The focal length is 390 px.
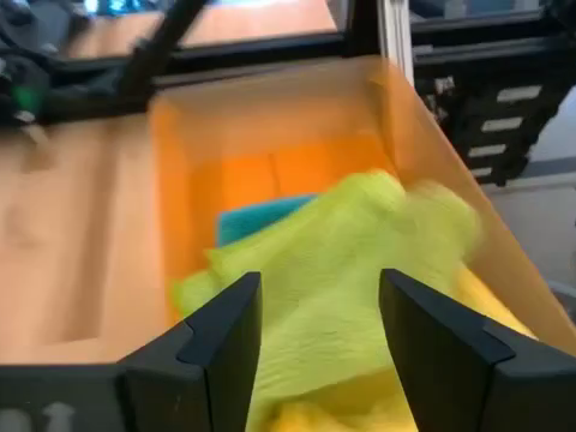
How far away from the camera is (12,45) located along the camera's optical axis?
0.339 meters

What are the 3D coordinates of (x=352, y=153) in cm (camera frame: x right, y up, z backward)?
(5.4, 5.3, -32.9)

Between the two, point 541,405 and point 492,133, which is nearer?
point 541,405

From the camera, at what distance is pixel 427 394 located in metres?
0.078

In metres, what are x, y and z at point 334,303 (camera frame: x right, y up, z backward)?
(0.024, -0.045, -0.202)

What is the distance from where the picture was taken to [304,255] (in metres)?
0.216

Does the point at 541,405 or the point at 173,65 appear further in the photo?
the point at 173,65

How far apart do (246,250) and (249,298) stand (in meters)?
0.137

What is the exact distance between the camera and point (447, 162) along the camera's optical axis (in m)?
0.248

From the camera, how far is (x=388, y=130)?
0.316m

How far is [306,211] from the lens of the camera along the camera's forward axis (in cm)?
23.3

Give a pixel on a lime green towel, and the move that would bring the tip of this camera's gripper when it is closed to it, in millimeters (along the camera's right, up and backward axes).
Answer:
(340, 259), offset (20, -4, -104)

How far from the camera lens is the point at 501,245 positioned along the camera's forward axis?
21.2 cm

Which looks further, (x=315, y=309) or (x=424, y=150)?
(x=424, y=150)

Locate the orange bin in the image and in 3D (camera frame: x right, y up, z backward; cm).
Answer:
(423, 143), at (9.3, 5.0, -27.0)

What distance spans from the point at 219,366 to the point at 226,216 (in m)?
0.196

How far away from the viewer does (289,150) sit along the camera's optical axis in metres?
0.330

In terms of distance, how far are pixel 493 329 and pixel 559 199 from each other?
1457 millimetres

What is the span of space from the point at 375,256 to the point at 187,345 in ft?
0.532
